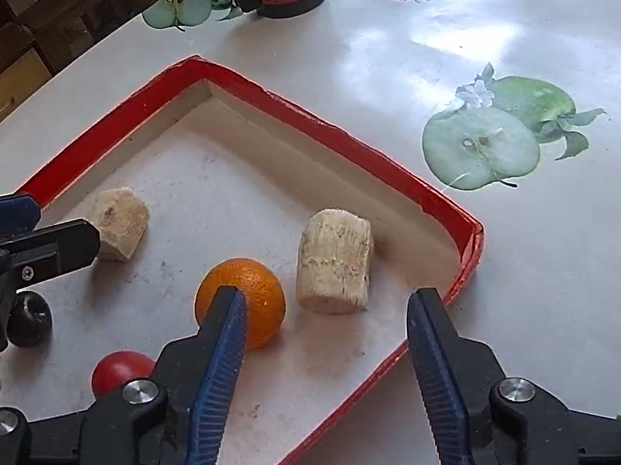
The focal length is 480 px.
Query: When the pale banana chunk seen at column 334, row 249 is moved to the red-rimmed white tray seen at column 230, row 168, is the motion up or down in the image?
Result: up
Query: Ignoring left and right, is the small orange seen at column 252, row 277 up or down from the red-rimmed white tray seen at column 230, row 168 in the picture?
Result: down
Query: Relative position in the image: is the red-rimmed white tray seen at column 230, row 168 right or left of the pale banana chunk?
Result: left
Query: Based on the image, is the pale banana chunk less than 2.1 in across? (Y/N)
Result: Y
